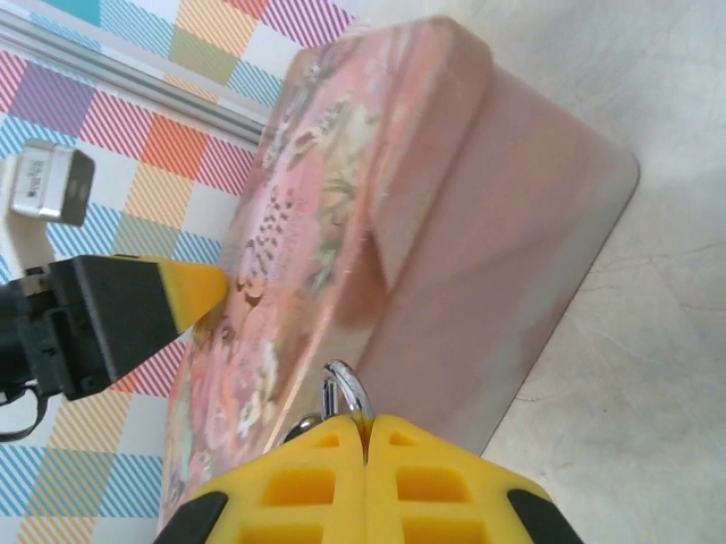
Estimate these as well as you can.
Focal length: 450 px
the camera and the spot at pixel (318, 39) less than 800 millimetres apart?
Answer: Yes.
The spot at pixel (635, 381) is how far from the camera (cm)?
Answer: The estimated depth of the spot at pixel (635, 381) from the camera is 12.7 centimetres.
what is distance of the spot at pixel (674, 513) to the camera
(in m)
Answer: The camera sees the spot at pixel (674, 513) at a depth of 0.111 metres.
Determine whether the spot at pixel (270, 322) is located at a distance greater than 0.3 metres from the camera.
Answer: No.
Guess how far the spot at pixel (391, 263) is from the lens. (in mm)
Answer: Measured from the camera, the spot at pixel (391, 263) is 117 millimetres away.
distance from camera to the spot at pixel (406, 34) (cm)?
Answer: The z-distance from the camera to the spot at pixel (406, 34) is 12.1 centimetres.
